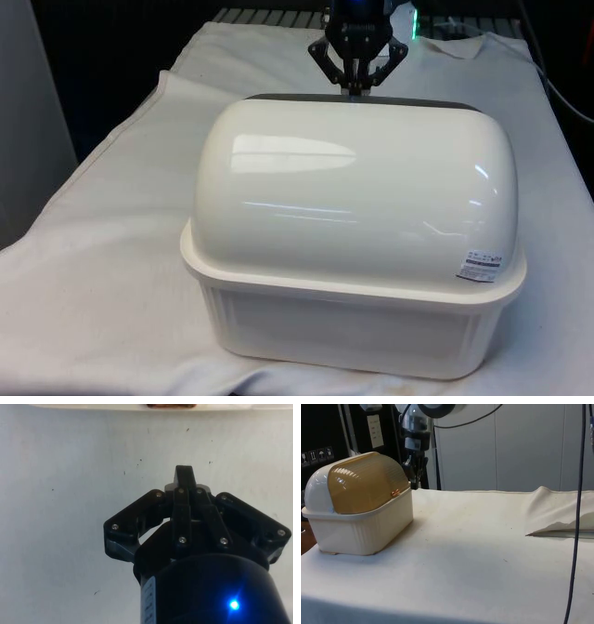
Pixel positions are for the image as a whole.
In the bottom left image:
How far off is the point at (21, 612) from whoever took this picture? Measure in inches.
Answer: About 22.8 in from the camera.
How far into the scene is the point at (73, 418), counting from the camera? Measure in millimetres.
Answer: It's about 387 mm away.
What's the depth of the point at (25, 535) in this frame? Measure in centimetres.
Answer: 48.4 cm from the camera.
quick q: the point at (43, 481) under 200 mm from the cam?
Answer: No.
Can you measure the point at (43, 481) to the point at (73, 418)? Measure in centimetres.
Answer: roughly 11.0 cm
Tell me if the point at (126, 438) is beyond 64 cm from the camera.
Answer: No.
